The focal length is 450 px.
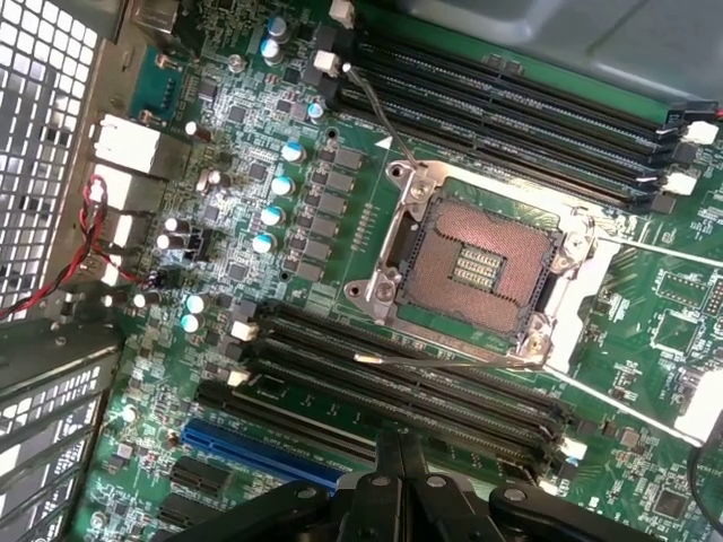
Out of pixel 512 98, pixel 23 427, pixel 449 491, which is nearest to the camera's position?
pixel 449 491

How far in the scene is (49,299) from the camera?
0.180 meters

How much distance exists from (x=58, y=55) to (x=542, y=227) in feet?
0.637

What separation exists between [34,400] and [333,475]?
0.413ft

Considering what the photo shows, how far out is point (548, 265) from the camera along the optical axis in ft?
0.632

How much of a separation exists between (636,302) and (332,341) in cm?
13.6

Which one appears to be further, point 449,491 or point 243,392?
point 243,392

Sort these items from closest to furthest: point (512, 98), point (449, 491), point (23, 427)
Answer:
point (449, 491) < point (23, 427) < point (512, 98)

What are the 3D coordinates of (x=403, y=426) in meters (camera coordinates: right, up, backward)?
(0.020, -0.068, -0.200)

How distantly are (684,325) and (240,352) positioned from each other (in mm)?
194

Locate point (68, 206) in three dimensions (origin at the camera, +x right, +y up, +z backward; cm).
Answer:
(-11.5, 2.8, -17.3)

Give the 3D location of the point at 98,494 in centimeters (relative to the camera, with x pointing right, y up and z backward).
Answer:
(-13.1, -10.9, -22.0)

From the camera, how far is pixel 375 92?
0.187 metres

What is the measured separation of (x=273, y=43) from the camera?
18.5 cm

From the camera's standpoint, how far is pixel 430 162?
19.3cm

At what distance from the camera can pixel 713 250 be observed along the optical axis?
0.190 m

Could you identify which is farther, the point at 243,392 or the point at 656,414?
the point at 656,414

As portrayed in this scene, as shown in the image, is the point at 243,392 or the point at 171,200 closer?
the point at 243,392

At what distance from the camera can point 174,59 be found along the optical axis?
19.4cm

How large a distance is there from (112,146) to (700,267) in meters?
0.250

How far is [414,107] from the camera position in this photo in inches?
7.44

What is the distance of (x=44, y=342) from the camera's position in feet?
0.594
